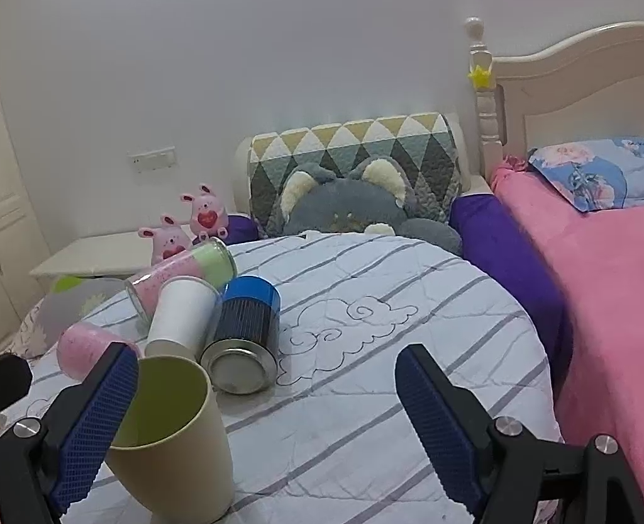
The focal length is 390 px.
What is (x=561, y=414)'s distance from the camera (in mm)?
565

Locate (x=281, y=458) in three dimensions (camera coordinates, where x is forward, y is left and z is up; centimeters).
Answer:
(25.1, 2.5, -14.0)

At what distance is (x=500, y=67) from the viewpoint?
40.72 inches

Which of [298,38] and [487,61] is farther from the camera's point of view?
[298,38]

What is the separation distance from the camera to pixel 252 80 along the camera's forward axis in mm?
1236

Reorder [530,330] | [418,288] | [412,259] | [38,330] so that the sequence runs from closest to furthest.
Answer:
1. [530,330]
2. [418,288]
3. [412,259]
4. [38,330]

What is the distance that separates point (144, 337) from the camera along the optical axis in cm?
41.3

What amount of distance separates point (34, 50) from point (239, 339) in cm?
191.2

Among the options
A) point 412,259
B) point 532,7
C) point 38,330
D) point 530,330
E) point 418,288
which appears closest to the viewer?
point 530,330

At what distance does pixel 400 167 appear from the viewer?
1.07 m

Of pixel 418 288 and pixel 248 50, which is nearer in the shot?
pixel 418 288

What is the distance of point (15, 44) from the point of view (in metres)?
1.25

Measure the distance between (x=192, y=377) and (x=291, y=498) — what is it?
0.341 ft

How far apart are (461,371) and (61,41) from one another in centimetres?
189.3

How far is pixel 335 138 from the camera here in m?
1.18

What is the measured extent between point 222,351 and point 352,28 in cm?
116.3

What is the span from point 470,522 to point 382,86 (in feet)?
4.05

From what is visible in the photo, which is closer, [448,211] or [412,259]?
[412,259]

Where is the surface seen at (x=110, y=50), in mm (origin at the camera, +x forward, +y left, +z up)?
(1238, 833, 865)

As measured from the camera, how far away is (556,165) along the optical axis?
965 mm

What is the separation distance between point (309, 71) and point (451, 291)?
1044mm

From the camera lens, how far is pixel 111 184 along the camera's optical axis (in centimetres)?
154.4

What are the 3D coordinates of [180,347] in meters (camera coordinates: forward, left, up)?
(0.326, 0.124, -0.077)
